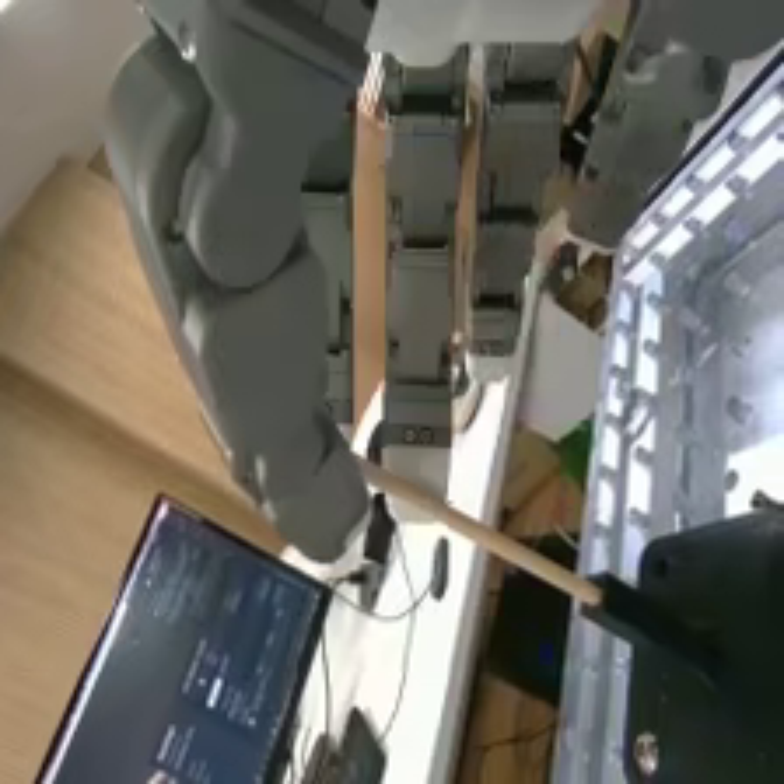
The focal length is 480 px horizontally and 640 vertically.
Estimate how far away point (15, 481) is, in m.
2.260
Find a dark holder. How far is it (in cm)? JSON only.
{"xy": [705, 624], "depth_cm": 16.4}
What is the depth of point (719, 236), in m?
0.241
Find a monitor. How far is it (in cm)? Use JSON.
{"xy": [201, 666], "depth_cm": 76.6}
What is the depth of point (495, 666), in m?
0.904
